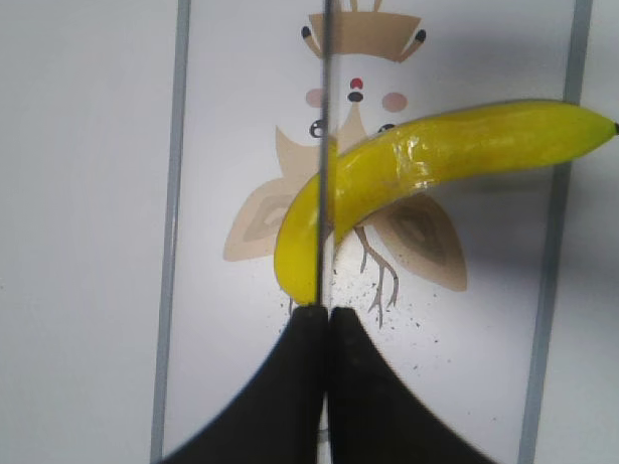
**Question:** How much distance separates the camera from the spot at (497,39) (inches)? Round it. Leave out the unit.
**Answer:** 10

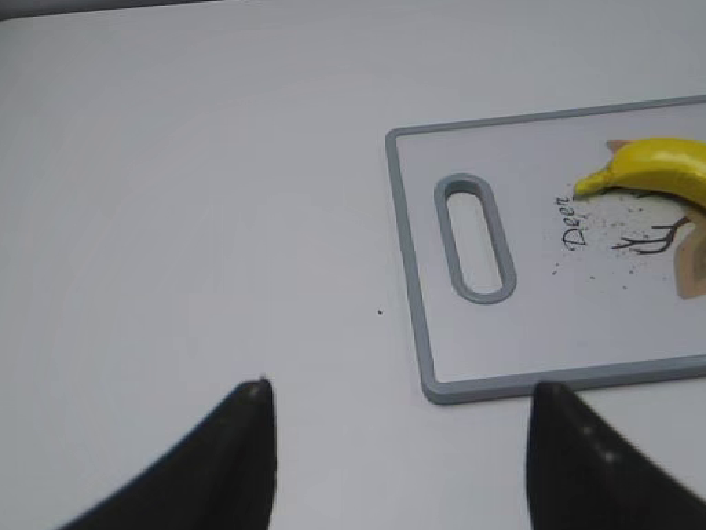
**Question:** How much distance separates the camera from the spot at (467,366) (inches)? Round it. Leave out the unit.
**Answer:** 15

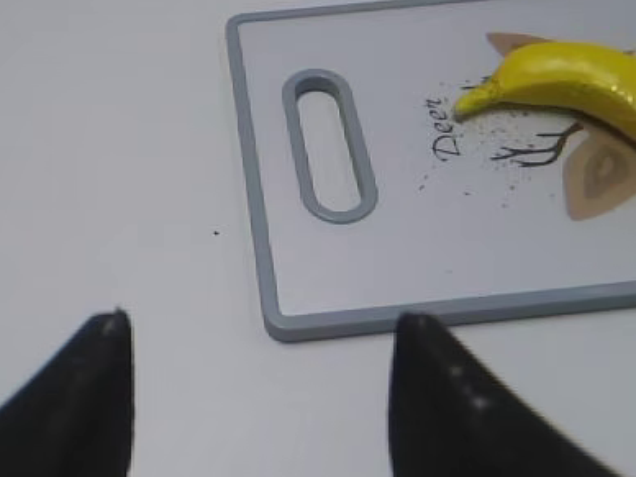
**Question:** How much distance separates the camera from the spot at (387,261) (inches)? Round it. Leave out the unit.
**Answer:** 16

